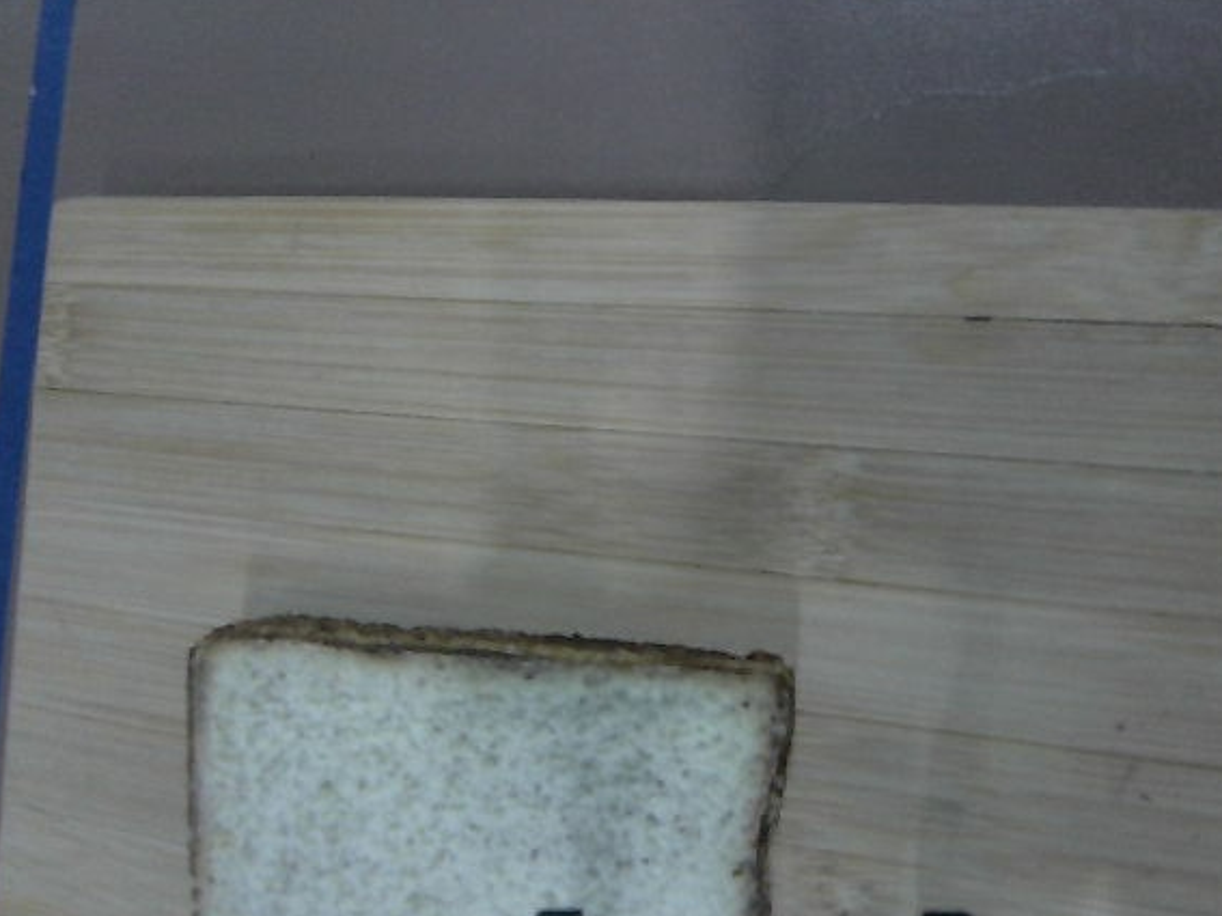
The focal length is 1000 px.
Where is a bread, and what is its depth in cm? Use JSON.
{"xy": [404, 783], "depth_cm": 16.8}
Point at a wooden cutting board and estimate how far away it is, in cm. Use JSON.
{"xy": [1003, 466], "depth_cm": 16.1}
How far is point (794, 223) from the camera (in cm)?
17.2
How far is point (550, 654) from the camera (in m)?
0.17
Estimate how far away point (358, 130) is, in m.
0.21
